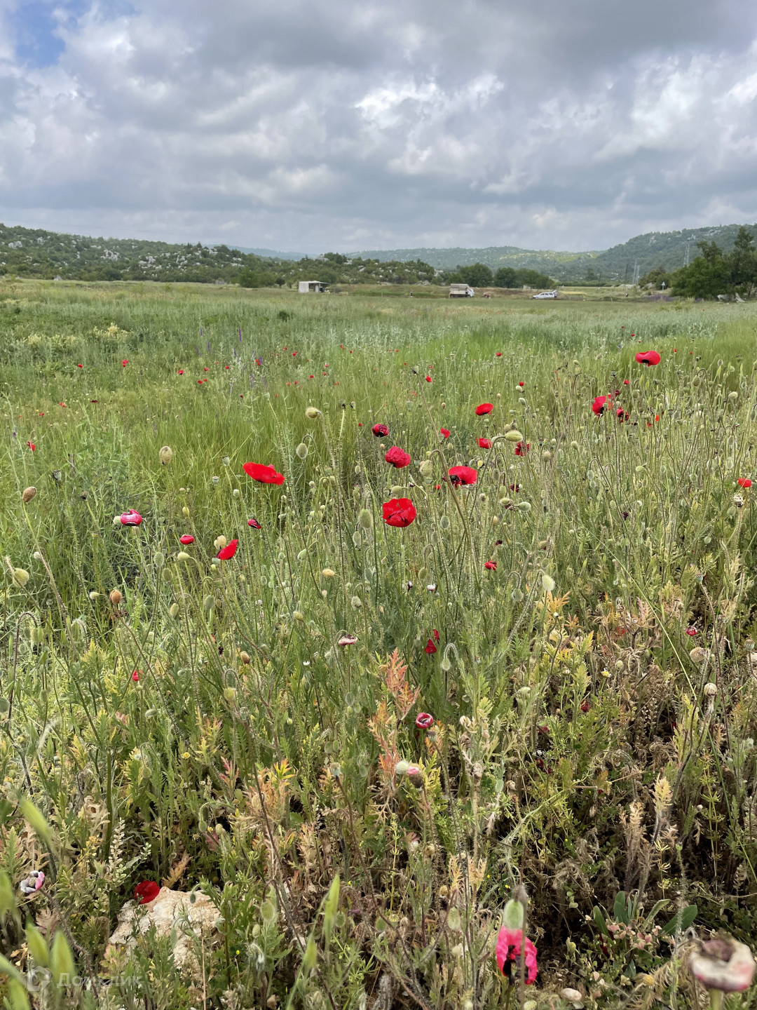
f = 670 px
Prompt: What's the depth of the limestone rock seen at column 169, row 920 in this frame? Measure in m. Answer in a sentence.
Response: The distance from the camera to the limestone rock seen at column 169, row 920 is 1.68 metres.

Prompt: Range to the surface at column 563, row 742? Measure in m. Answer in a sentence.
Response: The z-distance from the camera to the surface at column 563, row 742 is 1.72 metres.

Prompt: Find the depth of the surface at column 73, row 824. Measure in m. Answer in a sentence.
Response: In this image, the depth of the surface at column 73, row 824 is roughly 1.69 metres.

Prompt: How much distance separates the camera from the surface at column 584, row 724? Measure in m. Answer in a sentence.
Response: The picture puts the surface at column 584, row 724 at a depth of 1.72 metres.

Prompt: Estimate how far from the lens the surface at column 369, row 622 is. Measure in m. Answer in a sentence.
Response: Looking through the camera, the surface at column 369, row 622 is about 1.76 metres away.

